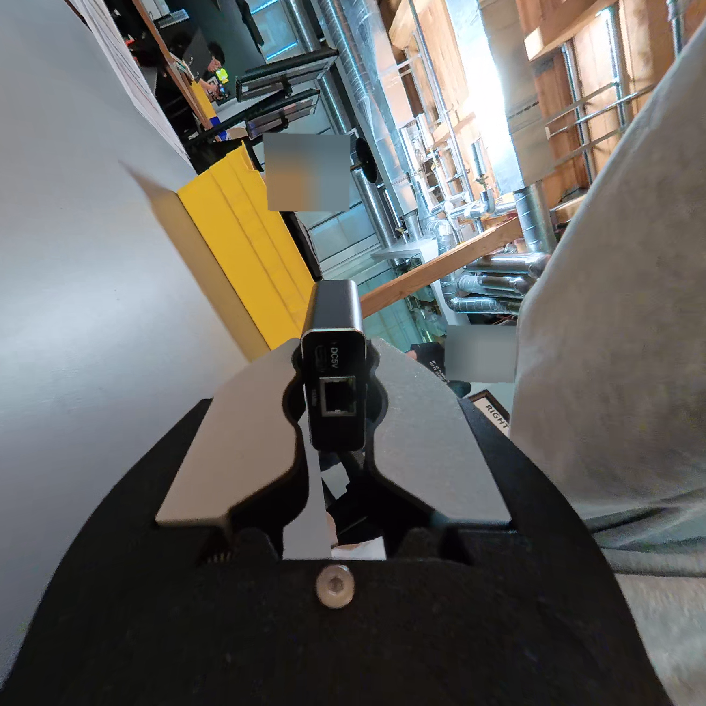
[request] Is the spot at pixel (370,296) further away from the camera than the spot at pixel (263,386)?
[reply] Yes.
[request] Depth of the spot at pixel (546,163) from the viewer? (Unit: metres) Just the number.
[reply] 2.55
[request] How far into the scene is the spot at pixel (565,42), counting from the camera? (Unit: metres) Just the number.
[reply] 2.62
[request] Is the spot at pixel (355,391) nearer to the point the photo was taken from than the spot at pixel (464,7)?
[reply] Yes.
